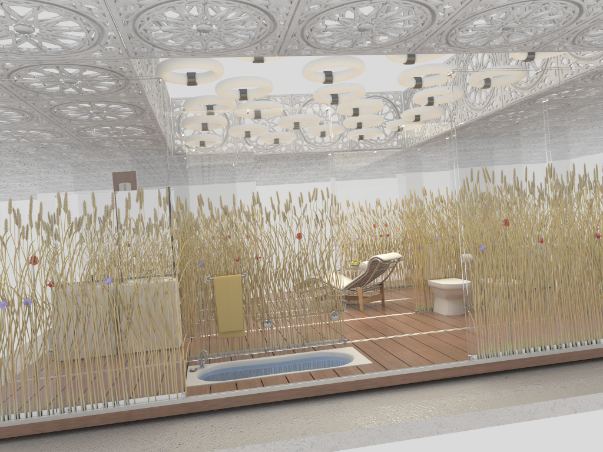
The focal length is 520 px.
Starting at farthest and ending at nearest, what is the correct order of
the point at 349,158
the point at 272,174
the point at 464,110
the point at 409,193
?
the point at 349,158, the point at 409,193, the point at 272,174, the point at 464,110

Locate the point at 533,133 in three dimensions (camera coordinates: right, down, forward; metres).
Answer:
(2.12, -0.84, 4.78)

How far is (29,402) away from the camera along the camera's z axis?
13.1 ft

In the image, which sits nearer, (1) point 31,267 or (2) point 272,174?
(1) point 31,267

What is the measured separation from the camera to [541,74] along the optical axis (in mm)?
4798

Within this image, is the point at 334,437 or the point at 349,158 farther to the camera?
the point at 349,158

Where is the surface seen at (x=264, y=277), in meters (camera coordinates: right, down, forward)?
(-0.39, 0.55, 5.57)

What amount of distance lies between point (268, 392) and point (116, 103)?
264 cm

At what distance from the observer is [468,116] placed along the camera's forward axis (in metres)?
4.66

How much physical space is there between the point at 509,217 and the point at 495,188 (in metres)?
0.30

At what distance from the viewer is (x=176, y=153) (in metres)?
5.43

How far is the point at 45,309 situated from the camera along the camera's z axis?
4.02 meters

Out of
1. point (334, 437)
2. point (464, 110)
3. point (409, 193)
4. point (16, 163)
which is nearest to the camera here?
point (334, 437)

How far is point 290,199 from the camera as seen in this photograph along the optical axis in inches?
222

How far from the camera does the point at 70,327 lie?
405 cm

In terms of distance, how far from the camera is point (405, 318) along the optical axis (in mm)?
6854

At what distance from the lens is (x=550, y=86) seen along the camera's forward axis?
4.81m

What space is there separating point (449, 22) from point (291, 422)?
129 inches

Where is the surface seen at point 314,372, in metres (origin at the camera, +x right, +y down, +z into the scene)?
(0.12, 1.32, 4.69)

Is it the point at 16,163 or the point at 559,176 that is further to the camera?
the point at 559,176

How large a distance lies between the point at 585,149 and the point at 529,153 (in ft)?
1.89

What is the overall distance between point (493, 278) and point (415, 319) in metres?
2.24

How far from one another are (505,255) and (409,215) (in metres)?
2.54
